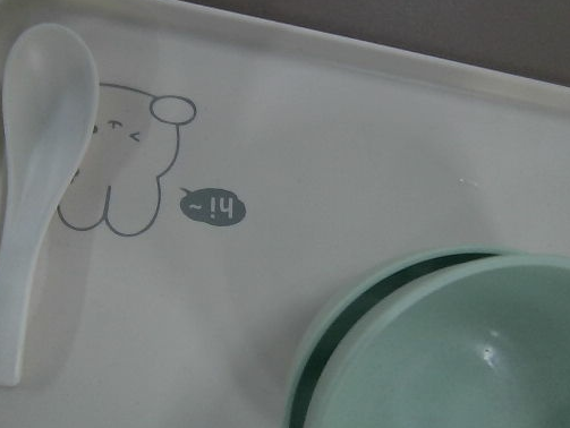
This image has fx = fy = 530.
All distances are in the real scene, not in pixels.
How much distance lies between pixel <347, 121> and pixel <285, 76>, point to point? Around 3.4 cm
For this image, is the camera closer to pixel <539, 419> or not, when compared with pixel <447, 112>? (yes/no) Yes
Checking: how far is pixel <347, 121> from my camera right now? Around 23.3 cm
